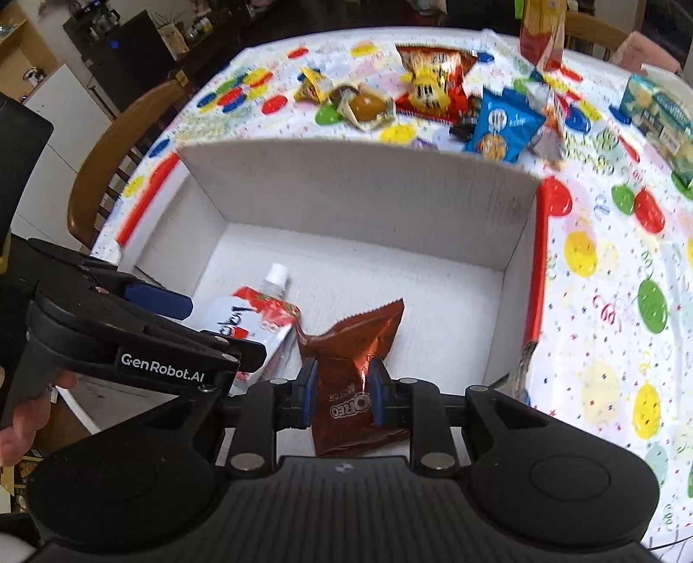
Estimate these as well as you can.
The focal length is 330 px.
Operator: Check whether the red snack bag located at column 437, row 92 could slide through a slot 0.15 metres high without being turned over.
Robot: yes
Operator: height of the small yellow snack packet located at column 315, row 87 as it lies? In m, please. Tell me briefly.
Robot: Its top is 0.043 metres up.
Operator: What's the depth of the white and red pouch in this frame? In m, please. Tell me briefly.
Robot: Looks like 0.240 metres.
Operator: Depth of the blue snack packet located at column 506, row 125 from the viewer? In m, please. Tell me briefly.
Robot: About 0.241 metres from the camera.
